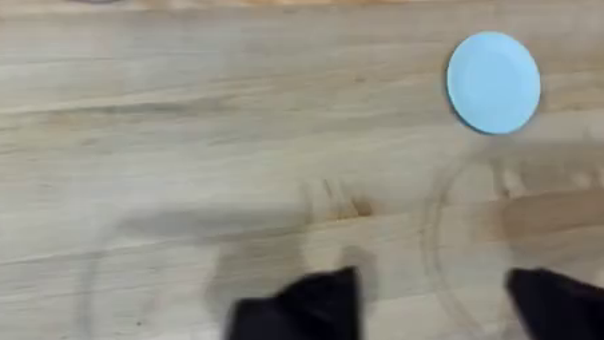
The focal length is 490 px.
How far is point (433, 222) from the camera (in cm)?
53.7
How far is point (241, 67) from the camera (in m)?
0.499
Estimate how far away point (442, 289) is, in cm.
53.7
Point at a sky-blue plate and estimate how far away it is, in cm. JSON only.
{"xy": [495, 82], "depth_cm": 55.1}
